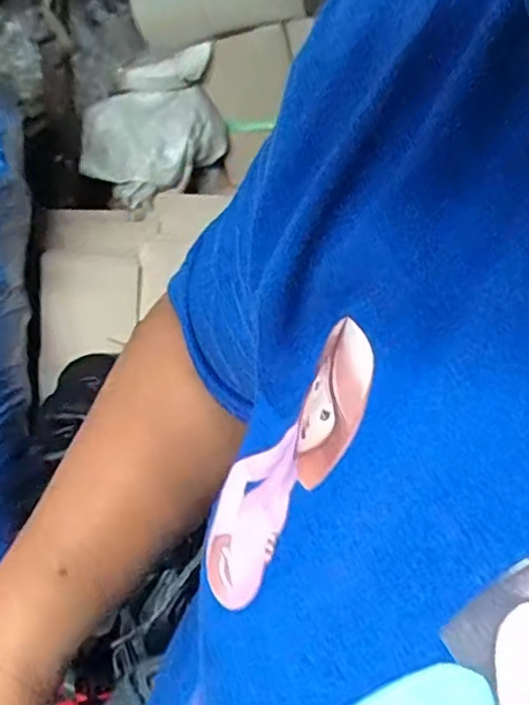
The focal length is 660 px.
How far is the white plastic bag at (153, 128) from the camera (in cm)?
72.4
